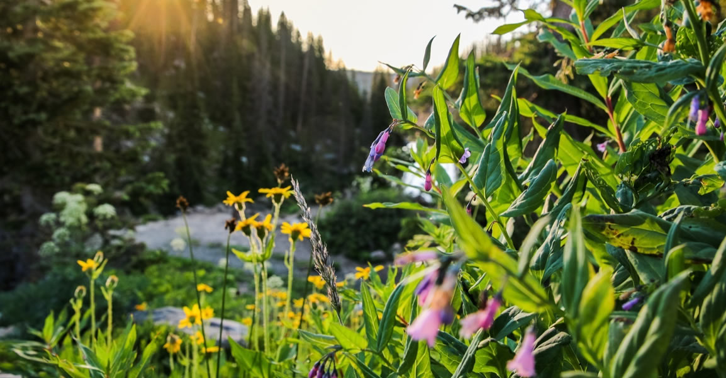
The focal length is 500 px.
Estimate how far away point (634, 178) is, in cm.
46.3
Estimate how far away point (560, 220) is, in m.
0.427
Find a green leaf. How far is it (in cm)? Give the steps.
Pixel: (640, 69)
Endpoints: (575, 67), (703, 70)
Apparent size = sqrt((703 - 575)**2 + (70 - 67)**2) = 128 px
Physical size ~ 9.6 cm
Distance from the camera = focal length * physical size / apparent size = 500 * 9.6 / 128 = 37.5 cm
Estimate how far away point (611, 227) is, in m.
0.382
